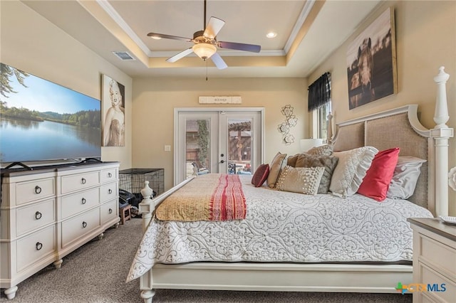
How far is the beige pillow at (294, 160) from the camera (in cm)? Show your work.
Edges: (298, 153), (293, 167)
True span ~ 15.8 cm
Span in the image = sqrt((298 - 293)**2 + (167 - 153)**2) = 15 px
Focal length ~ 220 px
Distance from the camera = focal length * true span / span in the image = 220 * 15.8 / 15 = 231.7 cm
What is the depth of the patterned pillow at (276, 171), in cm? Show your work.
Edges: (285, 153), (268, 186)
True span ~ 40.3 cm
Span in the image = sqrt((285 - 268)**2 + (186 - 153)**2) = 37 px
Distance from the camera = focal length * true span / span in the image = 220 * 40.3 / 37 = 239.6 cm
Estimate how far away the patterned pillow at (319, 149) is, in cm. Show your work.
Edges: (306, 152), (333, 151)
True span ~ 28.7 cm
Span in the image = sqrt((333 - 306)**2 + (152 - 151)**2) = 27 px
Distance from the camera = focal length * true span / span in the image = 220 * 28.7 / 27 = 233.9 cm
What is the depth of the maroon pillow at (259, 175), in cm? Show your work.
Edges: (268, 163), (254, 186)
True span ~ 28.8 cm
Span in the image = sqrt((268 - 254)**2 + (186 - 163)**2) = 27 px
Distance from the camera = focal length * true span / span in the image = 220 * 28.8 / 27 = 234.7 cm
